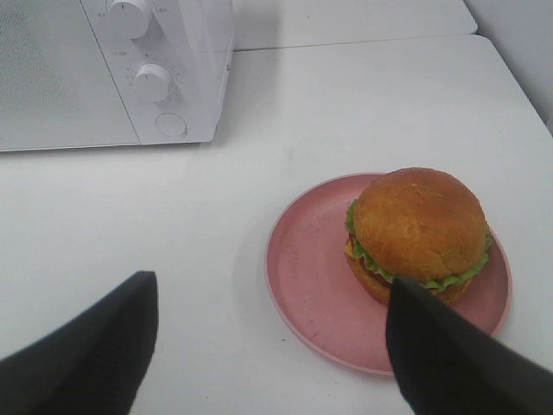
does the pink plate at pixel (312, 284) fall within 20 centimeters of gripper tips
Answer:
no
